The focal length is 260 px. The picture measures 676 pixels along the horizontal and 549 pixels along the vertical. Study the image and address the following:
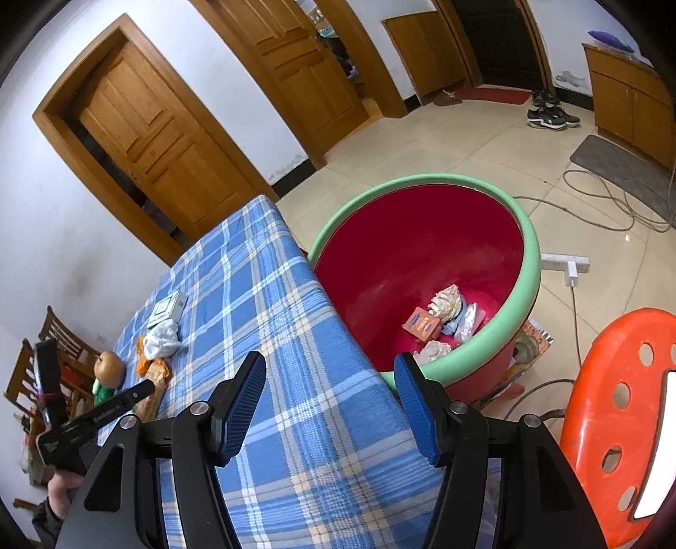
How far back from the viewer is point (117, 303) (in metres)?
1.65

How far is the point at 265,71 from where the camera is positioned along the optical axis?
129.4 centimetres

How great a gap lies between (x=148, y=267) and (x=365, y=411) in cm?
209.9

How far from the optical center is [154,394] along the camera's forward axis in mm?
244

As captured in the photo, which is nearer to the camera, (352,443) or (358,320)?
(352,443)

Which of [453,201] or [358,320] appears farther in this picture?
[358,320]

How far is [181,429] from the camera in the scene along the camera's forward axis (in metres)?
0.06

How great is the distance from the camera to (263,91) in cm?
133.7

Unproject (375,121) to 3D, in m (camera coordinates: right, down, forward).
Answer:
(0.396, -1.521, 2.002)

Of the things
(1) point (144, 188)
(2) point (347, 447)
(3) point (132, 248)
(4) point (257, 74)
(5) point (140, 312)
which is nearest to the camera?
(2) point (347, 447)

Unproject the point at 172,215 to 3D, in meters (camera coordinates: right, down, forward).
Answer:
(-1.396, -0.645, 1.910)

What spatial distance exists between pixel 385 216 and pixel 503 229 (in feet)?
0.50

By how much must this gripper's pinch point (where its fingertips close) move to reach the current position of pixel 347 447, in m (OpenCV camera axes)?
(0.008, 0.057, 0.005)

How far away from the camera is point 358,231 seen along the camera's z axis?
1.079 ft

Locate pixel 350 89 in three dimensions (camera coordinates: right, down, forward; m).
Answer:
(0.173, -1.863, 1.909)

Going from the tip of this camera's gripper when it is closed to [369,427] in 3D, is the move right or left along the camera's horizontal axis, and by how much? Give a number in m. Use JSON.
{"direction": "right", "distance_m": 0.021}

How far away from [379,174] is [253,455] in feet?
4.94

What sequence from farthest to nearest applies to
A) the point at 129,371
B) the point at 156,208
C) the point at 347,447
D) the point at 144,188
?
the point at 156,208 > the point at 144,188 > the point at 129,371 > the point at 347,447

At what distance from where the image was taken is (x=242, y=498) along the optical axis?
0.450 feet

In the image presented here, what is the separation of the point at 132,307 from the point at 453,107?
3143 millimetres

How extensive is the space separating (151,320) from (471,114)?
2.11m

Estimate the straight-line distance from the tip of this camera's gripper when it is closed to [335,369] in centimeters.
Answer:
4.7

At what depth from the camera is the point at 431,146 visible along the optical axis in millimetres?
1326

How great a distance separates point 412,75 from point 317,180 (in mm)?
1326

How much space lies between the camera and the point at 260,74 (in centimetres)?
126.2

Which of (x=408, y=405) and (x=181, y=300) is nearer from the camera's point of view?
(x=408, y=405)

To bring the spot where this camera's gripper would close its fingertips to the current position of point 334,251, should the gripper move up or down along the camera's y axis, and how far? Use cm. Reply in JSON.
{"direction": "up", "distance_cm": 8.3}
